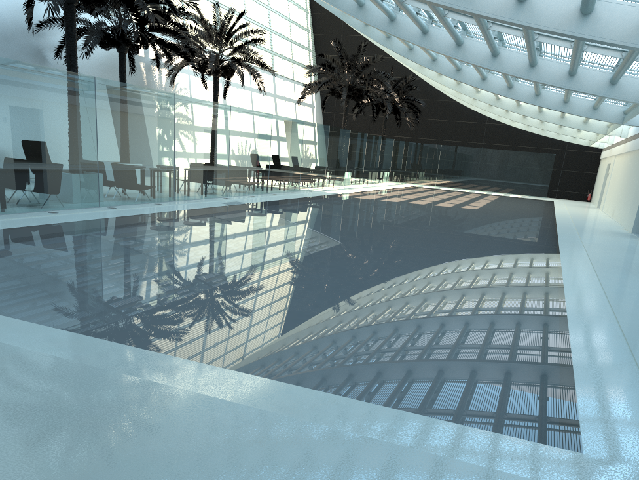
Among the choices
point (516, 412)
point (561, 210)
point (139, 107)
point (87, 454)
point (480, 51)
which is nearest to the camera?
point (87, 454)

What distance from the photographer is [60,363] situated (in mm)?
4008

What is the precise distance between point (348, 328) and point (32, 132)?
844 centimetres

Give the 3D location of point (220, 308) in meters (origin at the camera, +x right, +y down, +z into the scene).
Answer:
(-1.04, 0.71, 5.97)

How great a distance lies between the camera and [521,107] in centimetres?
2678

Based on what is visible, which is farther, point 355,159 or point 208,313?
point 355,159

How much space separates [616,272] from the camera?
1043 centimetres

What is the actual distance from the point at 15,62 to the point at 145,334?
26.3 ft

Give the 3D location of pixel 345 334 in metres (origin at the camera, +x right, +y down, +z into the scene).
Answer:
(0.25, 0.90, 5.46)

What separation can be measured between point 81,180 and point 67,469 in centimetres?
1074

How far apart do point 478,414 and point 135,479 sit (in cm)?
237

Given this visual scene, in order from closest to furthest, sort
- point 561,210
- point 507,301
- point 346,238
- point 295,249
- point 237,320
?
1. point 237,320
2. point 507,301
3. point 295,249
4. point 346,238
5. point 561,210

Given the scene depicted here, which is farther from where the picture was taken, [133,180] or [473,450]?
[133,180]

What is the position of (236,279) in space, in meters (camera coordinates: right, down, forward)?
(-1.06, 0.51, 7.36)

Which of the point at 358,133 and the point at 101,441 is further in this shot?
the point at 358,133

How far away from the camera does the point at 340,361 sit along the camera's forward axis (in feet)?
15.4

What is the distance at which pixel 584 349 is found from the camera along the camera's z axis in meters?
5.62

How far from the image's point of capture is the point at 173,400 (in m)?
3.56

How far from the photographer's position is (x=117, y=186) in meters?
13.5

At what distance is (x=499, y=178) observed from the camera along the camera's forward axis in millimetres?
38205

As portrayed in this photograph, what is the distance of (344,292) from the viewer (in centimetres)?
718

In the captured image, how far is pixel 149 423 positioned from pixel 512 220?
18.4 m

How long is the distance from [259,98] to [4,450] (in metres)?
32.7
